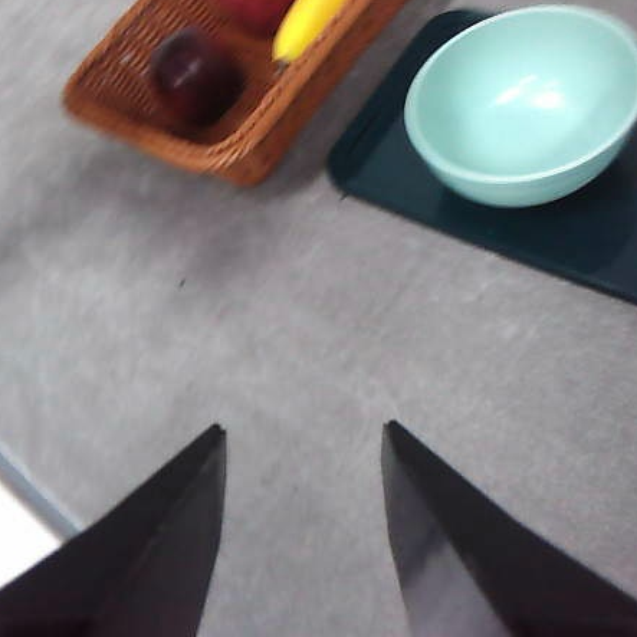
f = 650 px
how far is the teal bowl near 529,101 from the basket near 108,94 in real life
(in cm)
About 31.7 cm.
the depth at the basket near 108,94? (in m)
About 0.514 m.
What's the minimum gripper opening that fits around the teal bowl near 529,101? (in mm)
About 122 mm.
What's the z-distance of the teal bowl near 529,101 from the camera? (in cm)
About 39.5 cm.
